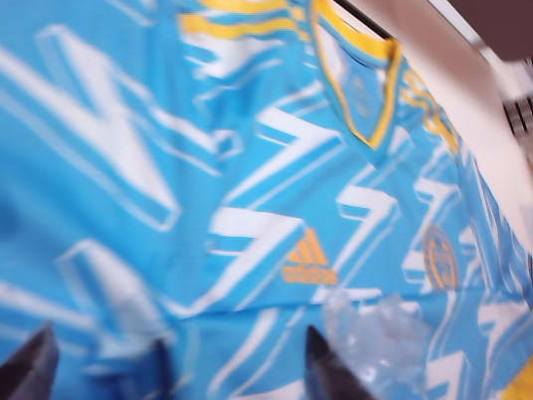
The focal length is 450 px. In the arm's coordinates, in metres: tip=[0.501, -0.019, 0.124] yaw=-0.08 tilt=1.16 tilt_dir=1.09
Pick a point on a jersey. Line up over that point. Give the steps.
Jersey: pixel (195, 121)
Going straight down, the gripper lands at: (23, 363)
Error right in the image ≈ 0.058 m
Error up in the image ≈ 0.118 m
Image right, in the arm's axes = (cos(yaw), sin(yaw)) = (cos(-0.08), sin(-0.08)) = (0.997, -0.080)
Image up, in the arm's axes = (-sin(yaw), cos(yaw)) = (0.080, 0.997)
Move = error right × image right + error up × image up = 0.058 × (0.997, -0.080) + 0.118 × (0.080, 0.997) = (0.067, 0.113) m
Target = tip + move = (0.501, -0.019) + (0.067, 0.113) = (0.568, 0.094) m
Length of the move = √(0.067² + 0.113²) = 0.131 m
Lined up to begin with (within 0.02 m)? 0.131 ≥ 0.02, so no
